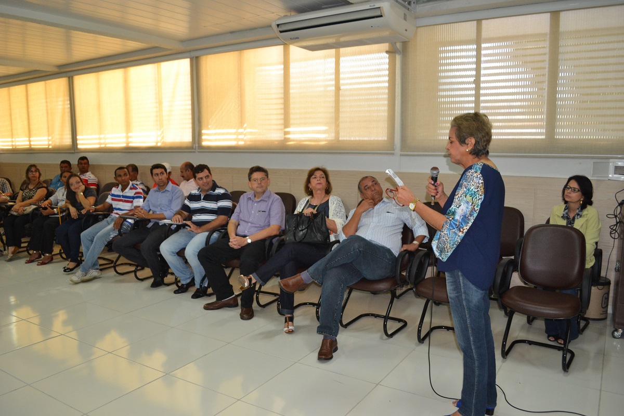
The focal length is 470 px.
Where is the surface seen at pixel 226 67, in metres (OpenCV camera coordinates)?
(-1.16, -1.90, 6.44)

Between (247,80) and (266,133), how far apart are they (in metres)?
0.77

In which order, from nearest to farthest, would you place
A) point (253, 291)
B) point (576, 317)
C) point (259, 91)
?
point (576, 317) → point (253, 291) → point (259, 91)

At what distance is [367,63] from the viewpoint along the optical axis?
526 cm

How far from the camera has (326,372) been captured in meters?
3.17

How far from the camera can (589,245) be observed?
3.81 metres

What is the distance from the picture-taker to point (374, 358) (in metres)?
3.38

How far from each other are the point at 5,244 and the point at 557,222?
717 cm

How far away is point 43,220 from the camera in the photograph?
252 inches

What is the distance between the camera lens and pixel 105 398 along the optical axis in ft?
9.45

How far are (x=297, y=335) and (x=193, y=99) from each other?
14.2 feet

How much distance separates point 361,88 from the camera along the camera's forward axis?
532 centimetres

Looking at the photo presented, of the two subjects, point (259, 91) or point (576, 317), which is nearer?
point (576, 317)

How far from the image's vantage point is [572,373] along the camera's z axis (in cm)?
313

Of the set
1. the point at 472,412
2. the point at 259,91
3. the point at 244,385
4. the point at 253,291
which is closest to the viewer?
the point at 472,412

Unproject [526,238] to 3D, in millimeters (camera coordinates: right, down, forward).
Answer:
(1660, 239, 3672)

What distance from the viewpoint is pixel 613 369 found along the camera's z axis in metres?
3.18

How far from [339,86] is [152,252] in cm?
280

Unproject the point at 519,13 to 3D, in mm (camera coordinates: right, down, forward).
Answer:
(1906, -1786, 4363)

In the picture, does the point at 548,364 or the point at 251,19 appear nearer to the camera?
the point at 548,364

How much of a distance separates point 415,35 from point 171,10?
2580 mm

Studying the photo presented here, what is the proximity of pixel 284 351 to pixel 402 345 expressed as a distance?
2.94ft

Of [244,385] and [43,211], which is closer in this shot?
[244,385]
